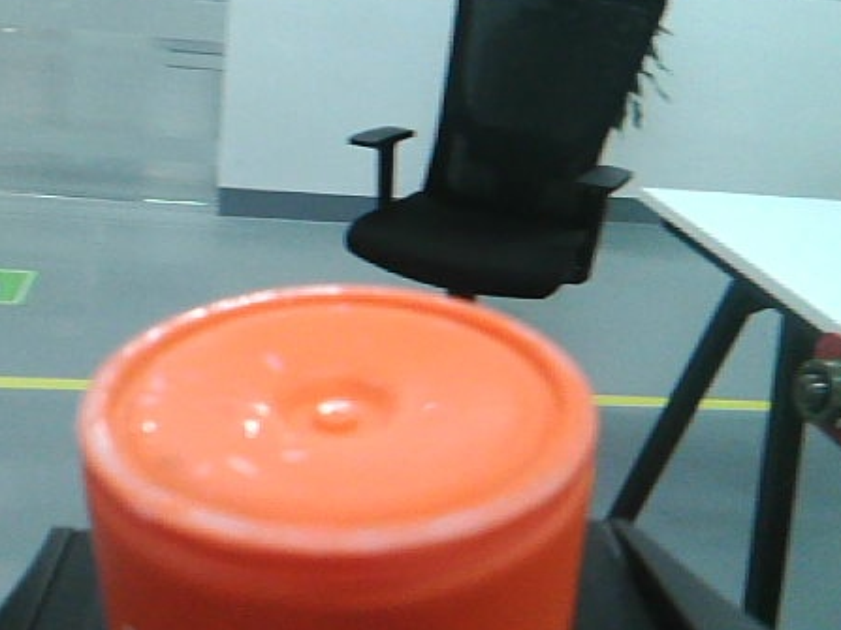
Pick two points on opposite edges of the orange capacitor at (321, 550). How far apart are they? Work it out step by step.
True size ≈ 4.2 cm
Opposite edges: (95, 550), (582, 550)
Apparent size = 582 - 95 = 487 px
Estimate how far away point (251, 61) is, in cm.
337.6
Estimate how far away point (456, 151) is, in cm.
229.4
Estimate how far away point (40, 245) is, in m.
3.09
